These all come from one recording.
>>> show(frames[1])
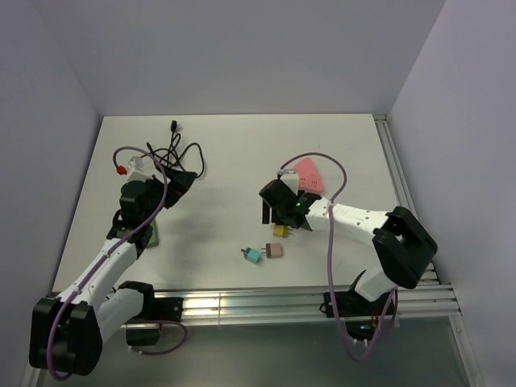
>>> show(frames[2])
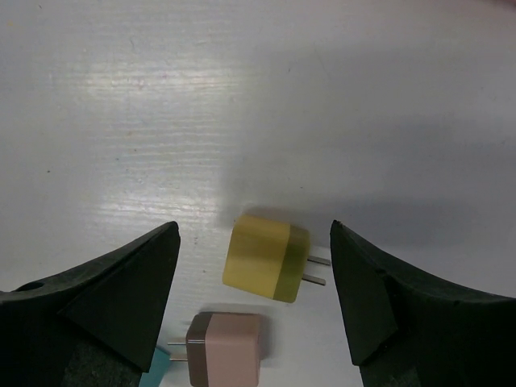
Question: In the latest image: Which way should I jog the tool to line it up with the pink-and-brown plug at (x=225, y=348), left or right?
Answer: left

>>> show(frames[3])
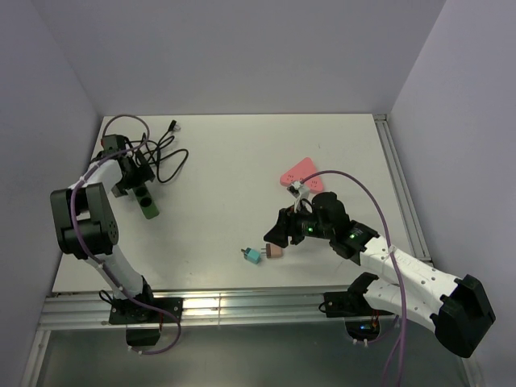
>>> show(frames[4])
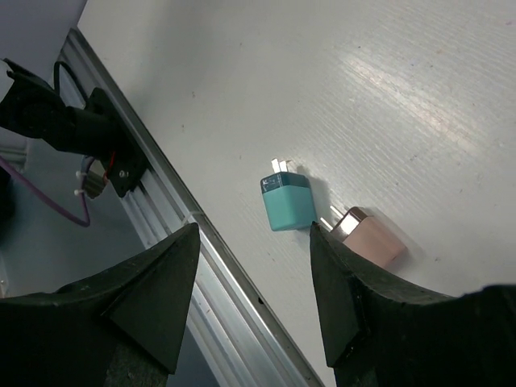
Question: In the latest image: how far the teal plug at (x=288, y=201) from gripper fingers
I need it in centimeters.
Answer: approximately 10.0 cm

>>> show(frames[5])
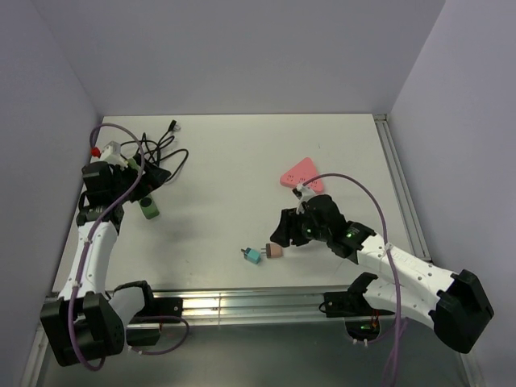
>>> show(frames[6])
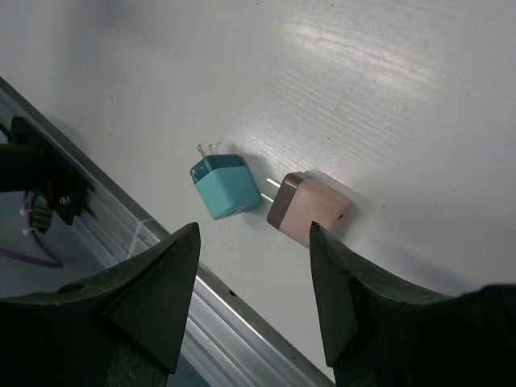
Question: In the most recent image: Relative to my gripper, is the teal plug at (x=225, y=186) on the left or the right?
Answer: left

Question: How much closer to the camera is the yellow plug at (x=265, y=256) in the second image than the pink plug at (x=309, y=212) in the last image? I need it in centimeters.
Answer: 3.0 cm

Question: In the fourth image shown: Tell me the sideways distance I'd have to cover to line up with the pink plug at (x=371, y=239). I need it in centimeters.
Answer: right: 7.9 cm

